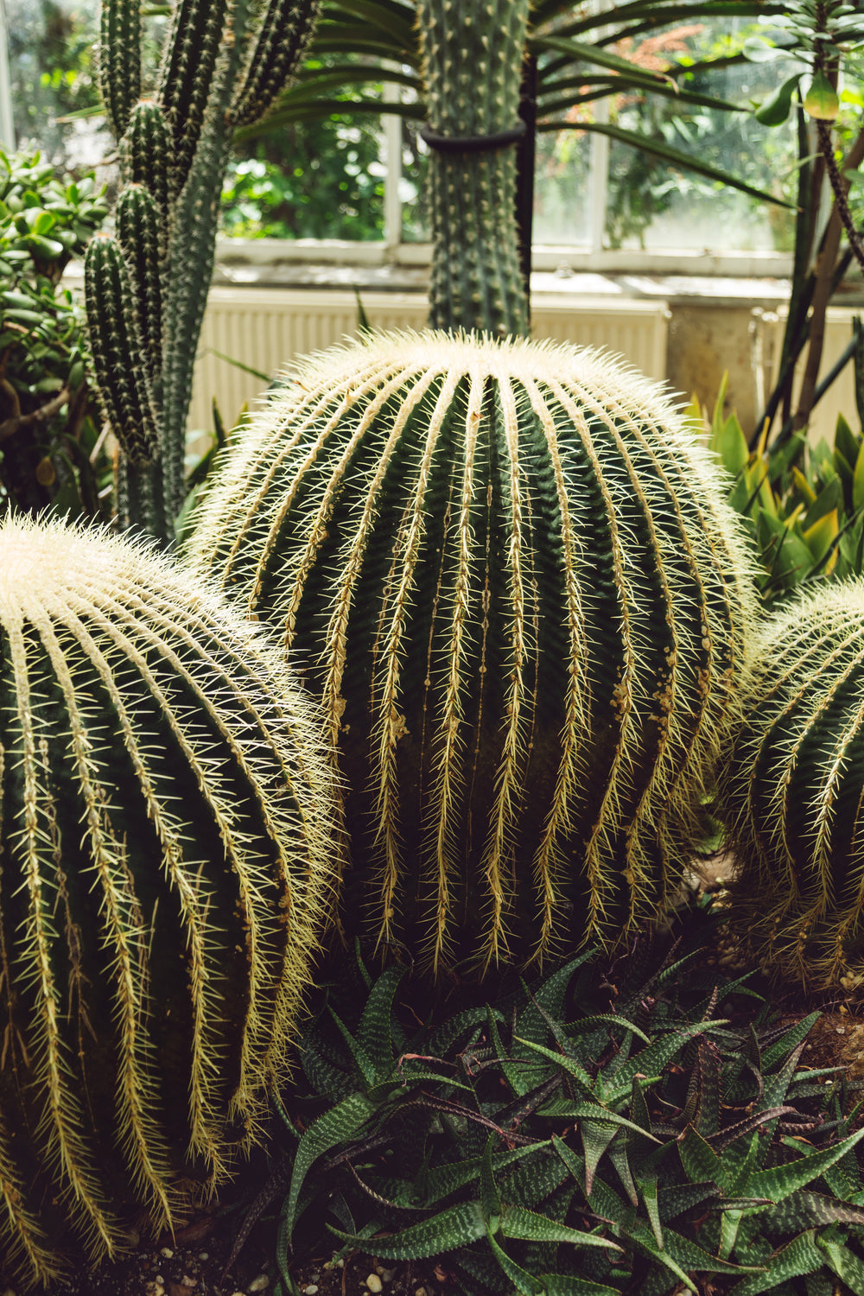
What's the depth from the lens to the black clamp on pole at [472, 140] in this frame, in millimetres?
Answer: The black clamp on pole at [472, 140] is at a depth of 1878 millimetres.
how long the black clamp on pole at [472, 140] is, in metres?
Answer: At its longest, the black clamp on pole at [472, 140] measures roughly 0.120 metres.
